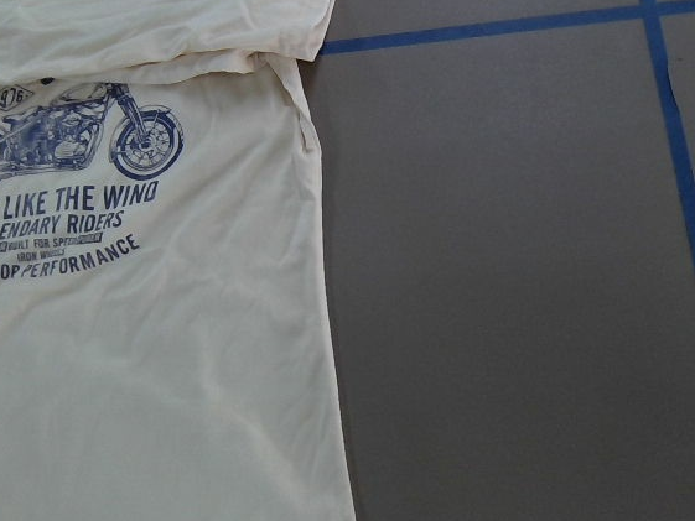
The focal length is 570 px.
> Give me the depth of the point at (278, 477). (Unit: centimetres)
About 32.1 centimetres from the camera.
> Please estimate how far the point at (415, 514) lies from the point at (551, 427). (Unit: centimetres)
Roughly 8.7 centimetres.
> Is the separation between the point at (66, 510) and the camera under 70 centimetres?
yes
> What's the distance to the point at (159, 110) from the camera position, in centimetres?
Roughly 39.4 centimetres from the viewpoint.
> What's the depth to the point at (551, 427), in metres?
About 0.309 metres from the camera.
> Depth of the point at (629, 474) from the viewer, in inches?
It's 11.7 inches away.
